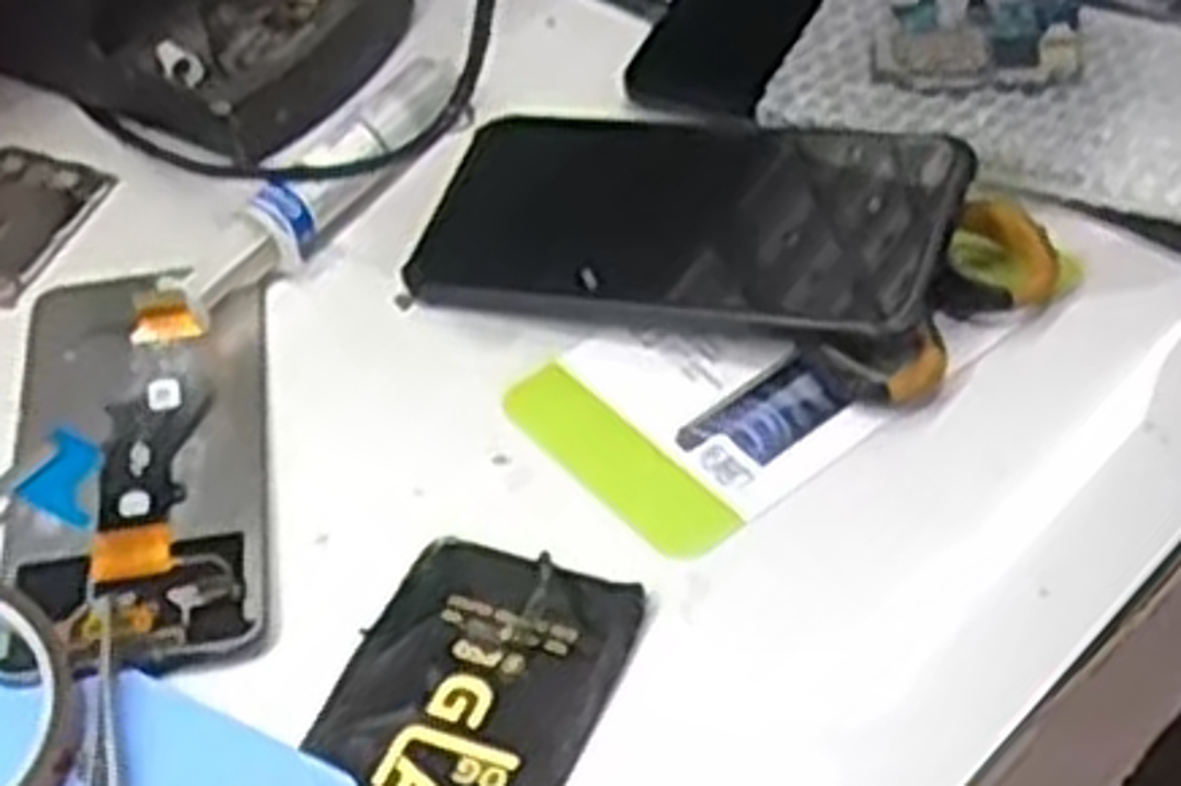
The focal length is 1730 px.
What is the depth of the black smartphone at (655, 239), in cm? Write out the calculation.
Edge pixels: (430, 214), (949, 240)
Actual size across the view ≈ 15.9 cm
Size in the image = √((949 - 430)² + (240 - 214)²) = 520 px
Distance from the camera = focal length × actual size / size in the image = 1730 × 15.9 / 520 = 52.9 cm
